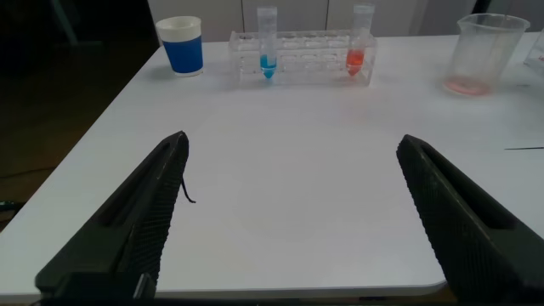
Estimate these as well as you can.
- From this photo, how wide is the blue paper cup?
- 6.5 cm
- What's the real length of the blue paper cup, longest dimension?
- 10.8 cm
